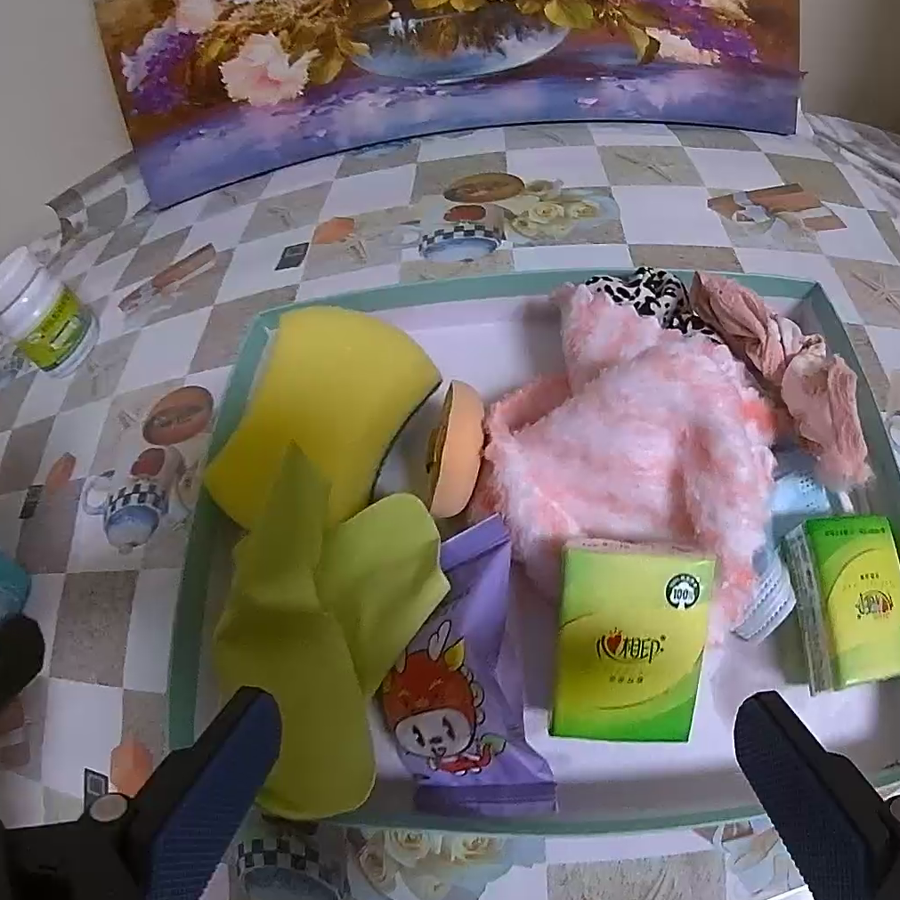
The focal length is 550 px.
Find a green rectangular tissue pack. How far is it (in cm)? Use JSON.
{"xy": [628, 643], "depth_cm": 16.2}
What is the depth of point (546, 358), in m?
0.252
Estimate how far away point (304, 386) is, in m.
0.204
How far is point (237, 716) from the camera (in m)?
0.088
